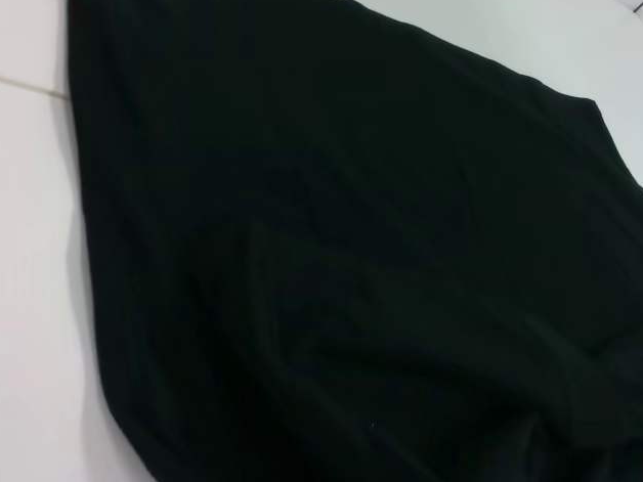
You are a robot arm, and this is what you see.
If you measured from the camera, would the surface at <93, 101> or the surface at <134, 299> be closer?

surface at <134, 299>

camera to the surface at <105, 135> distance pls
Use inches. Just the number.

11.0

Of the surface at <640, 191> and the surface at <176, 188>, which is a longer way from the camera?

surface at <640, 191>

